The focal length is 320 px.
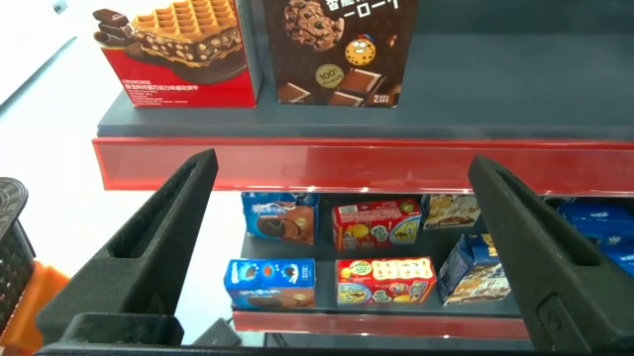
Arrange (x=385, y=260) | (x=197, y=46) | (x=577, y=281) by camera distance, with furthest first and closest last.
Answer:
(x=385, y=260) → (x=197, y=46) → (x=577, y=281)

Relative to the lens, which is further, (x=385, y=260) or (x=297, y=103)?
(x=385, y=260)

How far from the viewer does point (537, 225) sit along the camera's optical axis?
3.50 inches

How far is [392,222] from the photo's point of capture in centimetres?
53.3

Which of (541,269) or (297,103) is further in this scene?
(297,103)

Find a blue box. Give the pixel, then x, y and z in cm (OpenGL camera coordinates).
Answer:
(269, 282), at (-6.8, -14.5, -47.0)

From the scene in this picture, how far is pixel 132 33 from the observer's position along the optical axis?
0.199m

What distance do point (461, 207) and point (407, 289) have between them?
0.181m

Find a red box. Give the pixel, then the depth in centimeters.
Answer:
(376, 222), 53.0 centimeters

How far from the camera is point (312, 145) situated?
223mm

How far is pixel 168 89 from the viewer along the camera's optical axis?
230 millimetres

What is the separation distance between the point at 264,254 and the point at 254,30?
42.0 cm

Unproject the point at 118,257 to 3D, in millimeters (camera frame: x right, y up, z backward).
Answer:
(-49, -19, -80)

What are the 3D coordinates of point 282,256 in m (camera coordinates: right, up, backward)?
(-0.059, -0.130, -0.570)

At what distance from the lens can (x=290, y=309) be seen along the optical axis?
0.512 meters

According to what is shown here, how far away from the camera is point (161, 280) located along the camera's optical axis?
0.084 meters

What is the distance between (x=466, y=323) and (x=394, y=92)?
447 millimetres

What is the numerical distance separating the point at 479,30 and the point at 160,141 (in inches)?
11.77

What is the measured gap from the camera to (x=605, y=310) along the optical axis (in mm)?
67
